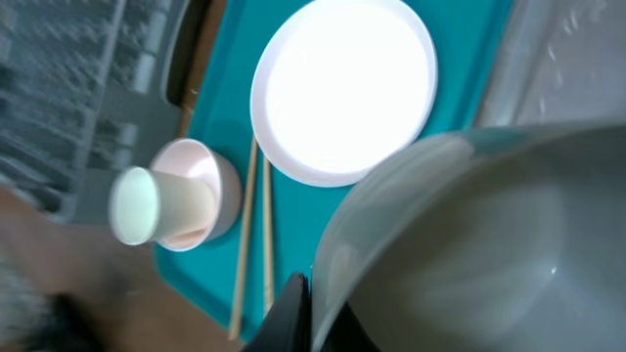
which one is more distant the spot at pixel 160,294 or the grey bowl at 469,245 the spot at pixel 160,294
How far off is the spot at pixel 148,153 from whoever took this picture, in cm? 40.5 centimeters
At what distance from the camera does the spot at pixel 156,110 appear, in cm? 40.0 centimeters
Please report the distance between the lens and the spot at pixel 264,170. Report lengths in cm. 34.2 centimeters
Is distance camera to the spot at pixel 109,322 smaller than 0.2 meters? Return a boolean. false
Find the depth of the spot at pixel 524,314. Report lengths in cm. 11.6 centimeters
